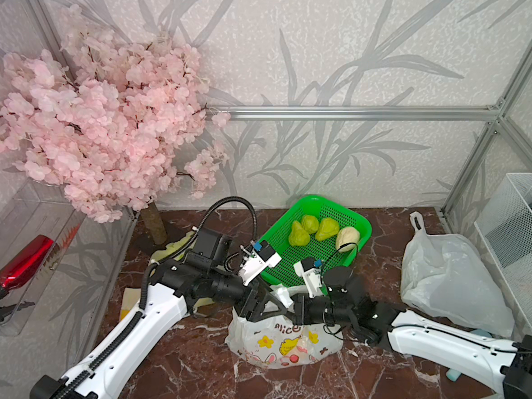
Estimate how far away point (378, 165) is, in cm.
113.7
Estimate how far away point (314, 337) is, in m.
0.79
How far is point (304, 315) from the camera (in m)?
0.68
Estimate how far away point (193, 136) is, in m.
0.84
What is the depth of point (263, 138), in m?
1.05
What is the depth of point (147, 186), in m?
0.84
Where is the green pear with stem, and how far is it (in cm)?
(298, 237), 107.1 cm
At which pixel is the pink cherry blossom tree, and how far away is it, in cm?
(115, 125), 73.2 cm
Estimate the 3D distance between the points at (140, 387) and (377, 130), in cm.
99.3
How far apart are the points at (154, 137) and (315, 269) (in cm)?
46.2
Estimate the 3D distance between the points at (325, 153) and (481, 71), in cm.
47.0
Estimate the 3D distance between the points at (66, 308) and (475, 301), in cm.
113.4
